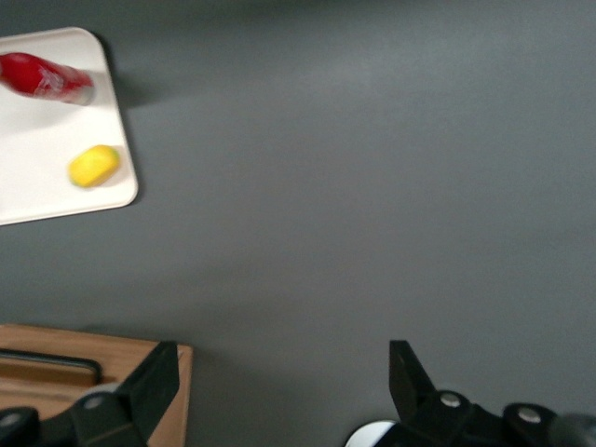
What distance is the bottle from the robot's fingertips? Tell me briefly.
Straight-line range from the fingertips to the bottle: 438 mm.

